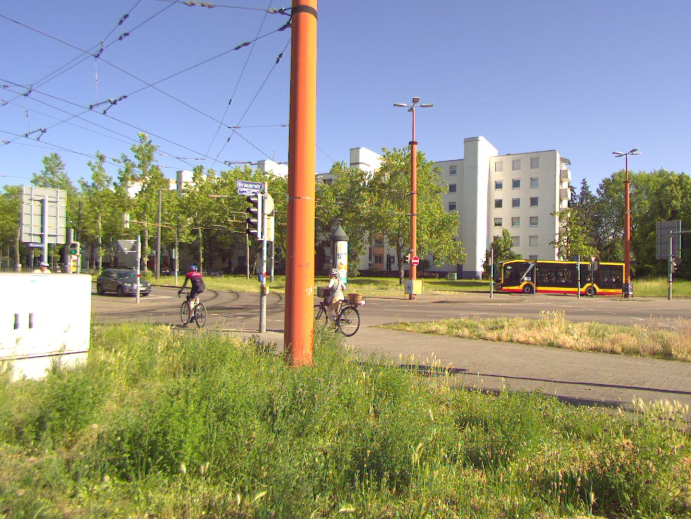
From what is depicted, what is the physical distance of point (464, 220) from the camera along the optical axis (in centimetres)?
6964

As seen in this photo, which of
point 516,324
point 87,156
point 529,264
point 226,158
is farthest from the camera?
point 87,156

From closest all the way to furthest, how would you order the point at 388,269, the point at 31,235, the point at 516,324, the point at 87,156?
the point at 516,324 → the point at 31,235 → the point at 87,156 → the point at 388,269

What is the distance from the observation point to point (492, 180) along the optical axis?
7191 cm

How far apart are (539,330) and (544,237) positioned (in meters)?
62.0

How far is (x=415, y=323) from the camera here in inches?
524

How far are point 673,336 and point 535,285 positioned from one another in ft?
120

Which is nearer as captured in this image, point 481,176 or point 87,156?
point 87,156

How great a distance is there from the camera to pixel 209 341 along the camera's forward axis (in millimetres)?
7399

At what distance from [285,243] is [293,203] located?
1.93 feet

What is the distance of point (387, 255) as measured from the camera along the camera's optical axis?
3037 inches

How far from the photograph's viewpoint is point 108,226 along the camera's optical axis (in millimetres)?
74172

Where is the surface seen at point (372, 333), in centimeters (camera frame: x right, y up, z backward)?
(67, -173, -1146)

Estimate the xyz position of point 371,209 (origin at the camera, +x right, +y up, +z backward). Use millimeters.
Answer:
(2962, 5339, -52722)

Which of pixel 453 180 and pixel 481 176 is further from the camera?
pixel 453 180

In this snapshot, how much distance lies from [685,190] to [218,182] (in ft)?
232

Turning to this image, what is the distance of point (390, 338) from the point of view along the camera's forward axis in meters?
10.8

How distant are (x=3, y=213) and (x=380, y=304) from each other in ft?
205

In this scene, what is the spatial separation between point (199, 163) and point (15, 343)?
57.7 meters

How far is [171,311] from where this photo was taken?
18521 millimetres

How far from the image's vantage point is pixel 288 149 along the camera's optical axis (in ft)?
23.7

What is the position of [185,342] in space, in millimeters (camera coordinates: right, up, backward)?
(-2492, -1248, -7538)

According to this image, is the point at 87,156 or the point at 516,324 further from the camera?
the point at 87,156
